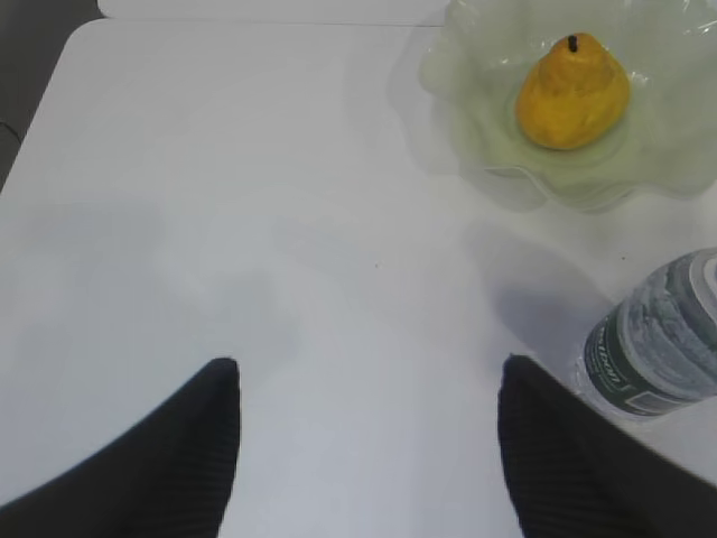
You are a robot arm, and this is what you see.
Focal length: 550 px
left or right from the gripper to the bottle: right
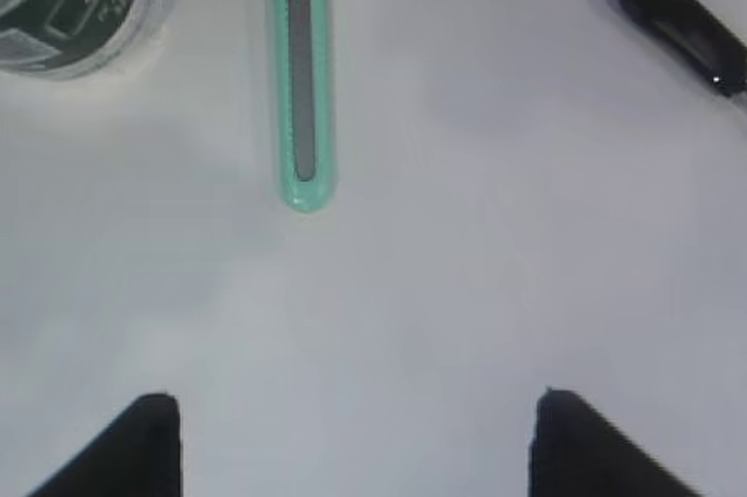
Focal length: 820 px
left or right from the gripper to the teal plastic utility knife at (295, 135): left
